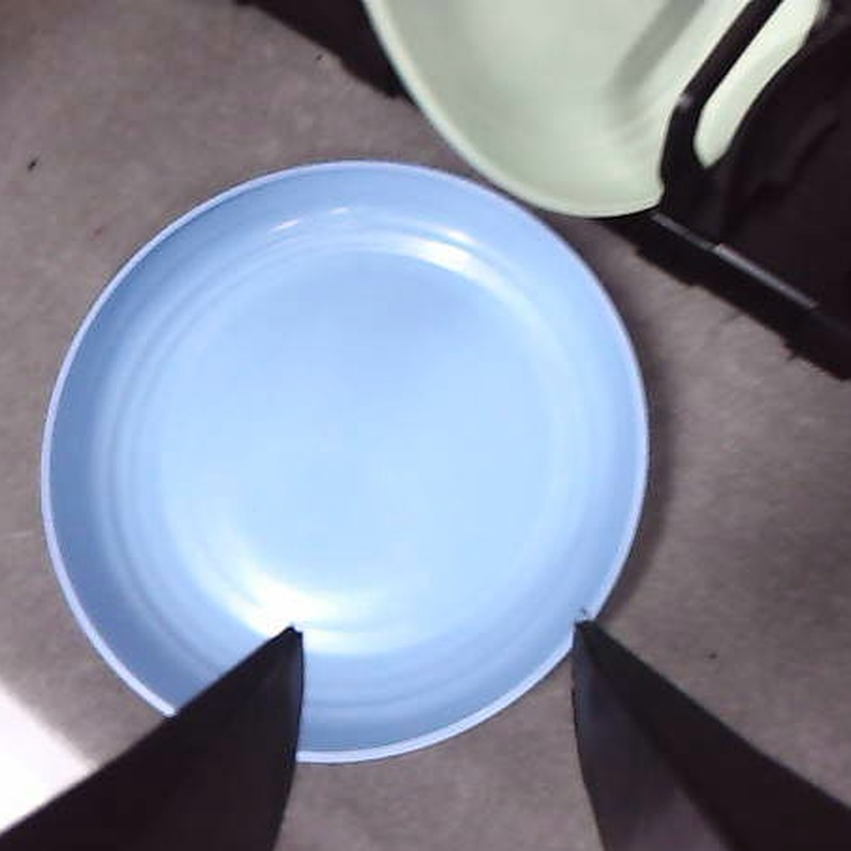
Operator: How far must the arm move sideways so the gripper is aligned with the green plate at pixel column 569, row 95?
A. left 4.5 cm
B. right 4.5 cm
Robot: B.
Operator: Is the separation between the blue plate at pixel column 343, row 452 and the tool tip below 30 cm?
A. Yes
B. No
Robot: A.
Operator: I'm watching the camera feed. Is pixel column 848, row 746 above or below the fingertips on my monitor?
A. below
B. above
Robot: A.
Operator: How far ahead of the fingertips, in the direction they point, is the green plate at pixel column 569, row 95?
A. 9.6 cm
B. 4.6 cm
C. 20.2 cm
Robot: C.
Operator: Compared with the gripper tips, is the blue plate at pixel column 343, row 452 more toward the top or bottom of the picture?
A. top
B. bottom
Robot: A.
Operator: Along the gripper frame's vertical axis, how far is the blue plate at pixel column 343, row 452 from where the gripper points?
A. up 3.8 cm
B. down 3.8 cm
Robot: B.
